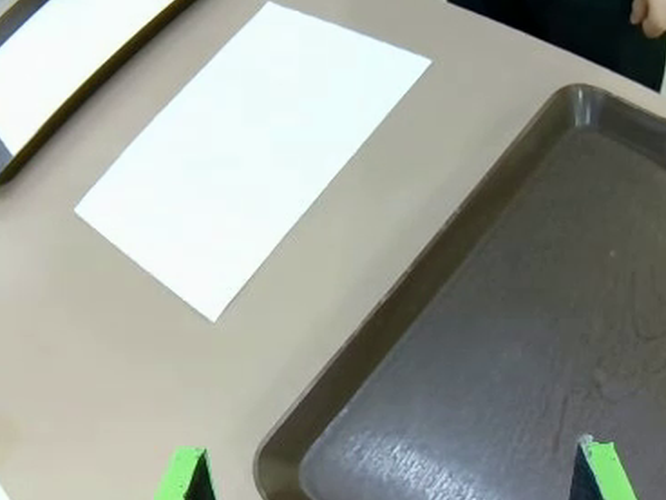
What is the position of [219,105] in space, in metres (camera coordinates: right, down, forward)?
(-0.116, -0.146, 0.655)

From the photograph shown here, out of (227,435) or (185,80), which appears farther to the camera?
(185,80)

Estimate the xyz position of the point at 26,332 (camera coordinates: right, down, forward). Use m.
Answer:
(-0.311, 0.081, 0.617)

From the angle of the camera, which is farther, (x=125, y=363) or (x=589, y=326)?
(x=125, y=363)

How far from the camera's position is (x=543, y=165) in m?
0.478

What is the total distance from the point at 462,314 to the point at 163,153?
0.360 m

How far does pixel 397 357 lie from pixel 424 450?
7.0cm

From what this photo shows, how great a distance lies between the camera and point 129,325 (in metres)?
0.573

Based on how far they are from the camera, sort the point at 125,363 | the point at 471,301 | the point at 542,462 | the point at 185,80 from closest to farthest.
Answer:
1. the point at 542,462
2. the point at 471,301
3. the point at 125,363
4. the point at 185,80

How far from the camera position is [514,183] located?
47.7 cm

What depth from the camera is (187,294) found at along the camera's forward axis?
22.08 inches

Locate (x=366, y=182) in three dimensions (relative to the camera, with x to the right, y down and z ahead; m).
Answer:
(0.027, -0.056, 0.539)

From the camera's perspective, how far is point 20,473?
1.774ft

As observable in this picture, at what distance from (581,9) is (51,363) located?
67.7cm

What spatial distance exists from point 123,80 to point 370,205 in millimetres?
389

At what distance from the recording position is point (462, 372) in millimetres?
431

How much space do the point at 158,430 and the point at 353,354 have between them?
182mm

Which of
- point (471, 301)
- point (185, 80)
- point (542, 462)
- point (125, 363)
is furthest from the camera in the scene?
point (185, 80)

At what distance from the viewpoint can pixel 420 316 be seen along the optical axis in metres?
0.463

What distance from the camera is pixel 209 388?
508mm

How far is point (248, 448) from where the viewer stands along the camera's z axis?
47.2 cm

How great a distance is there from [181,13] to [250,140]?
25.8 centimetres
